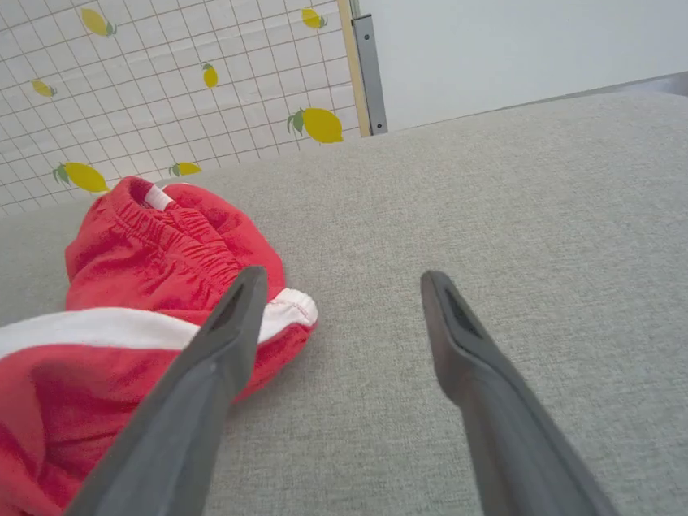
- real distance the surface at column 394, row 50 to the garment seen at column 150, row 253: 0.927 m
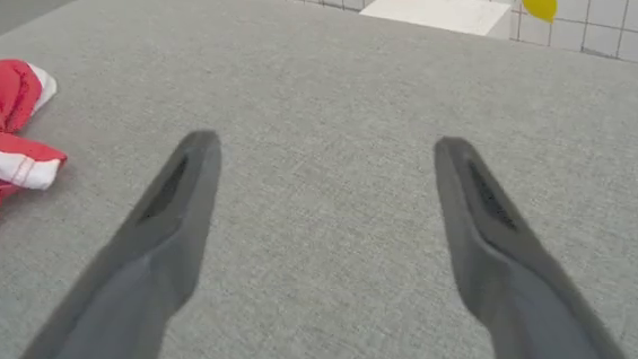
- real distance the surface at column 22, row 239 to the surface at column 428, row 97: 0.230 m
